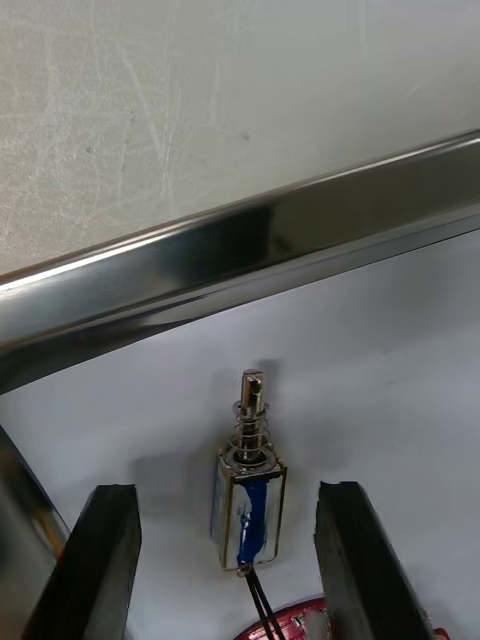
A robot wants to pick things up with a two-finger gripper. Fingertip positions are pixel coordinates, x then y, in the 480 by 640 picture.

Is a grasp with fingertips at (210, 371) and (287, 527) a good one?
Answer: No

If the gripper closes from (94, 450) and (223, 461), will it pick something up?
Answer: No

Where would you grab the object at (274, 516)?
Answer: [[176, 457], [321, 465]]

